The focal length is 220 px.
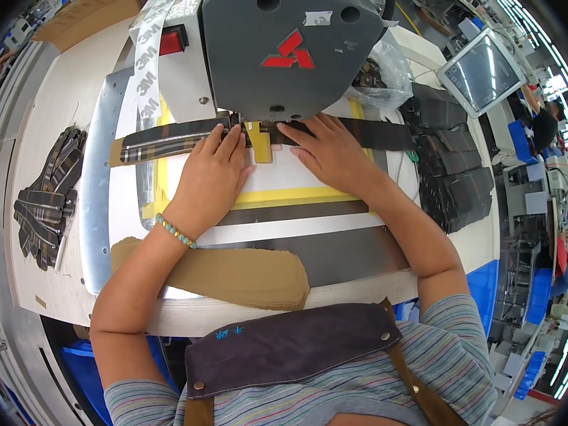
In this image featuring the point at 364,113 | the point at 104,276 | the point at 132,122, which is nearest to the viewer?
the point at 104,276

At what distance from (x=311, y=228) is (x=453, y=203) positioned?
0.980 feet

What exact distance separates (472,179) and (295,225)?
1.384 ft

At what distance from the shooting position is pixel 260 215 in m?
0.310

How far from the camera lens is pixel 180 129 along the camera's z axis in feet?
0.976

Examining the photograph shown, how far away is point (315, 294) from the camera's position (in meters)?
0.326

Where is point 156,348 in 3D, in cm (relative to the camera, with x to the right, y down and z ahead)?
(-44.3, 46.7, 55.4)

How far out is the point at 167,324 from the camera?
0.282 meters

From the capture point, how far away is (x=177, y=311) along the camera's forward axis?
28.6 cm

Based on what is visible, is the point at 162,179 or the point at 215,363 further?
the point at 162,179

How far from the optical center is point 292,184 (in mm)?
326

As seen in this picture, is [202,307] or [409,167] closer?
[202,307]

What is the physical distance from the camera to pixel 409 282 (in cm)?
35.8

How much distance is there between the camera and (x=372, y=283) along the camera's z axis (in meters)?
0.344

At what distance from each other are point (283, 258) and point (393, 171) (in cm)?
25.0

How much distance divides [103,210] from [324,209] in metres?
0.363

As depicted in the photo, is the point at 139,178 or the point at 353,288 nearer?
the point at 139,178

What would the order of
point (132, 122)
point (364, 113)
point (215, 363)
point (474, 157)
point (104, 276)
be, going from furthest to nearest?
point (474, 157) → point (364, 113) → point (132, 122) → point (104, 276) → point (215, 363)

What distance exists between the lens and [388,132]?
0.359m

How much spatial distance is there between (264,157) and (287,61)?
0.198 metres

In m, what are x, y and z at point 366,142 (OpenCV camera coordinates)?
(0.145, -0.124, 0.350)

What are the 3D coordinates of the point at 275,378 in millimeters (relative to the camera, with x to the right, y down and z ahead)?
(-8, 169, 177)

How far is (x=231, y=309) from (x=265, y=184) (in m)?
0.193
